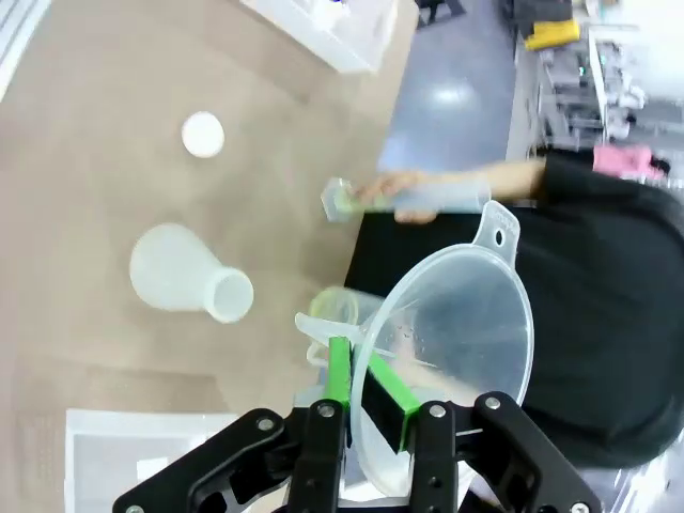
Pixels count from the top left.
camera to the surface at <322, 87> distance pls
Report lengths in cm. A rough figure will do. 58 centimetres
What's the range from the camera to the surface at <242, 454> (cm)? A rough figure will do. 9 centimetres
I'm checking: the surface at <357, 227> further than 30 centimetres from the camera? yes
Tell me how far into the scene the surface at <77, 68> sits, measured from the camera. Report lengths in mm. 315 millimetres
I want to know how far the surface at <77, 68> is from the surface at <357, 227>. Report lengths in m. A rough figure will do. 0.52 metres
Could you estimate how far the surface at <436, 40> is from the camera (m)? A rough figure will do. 2.31 metres
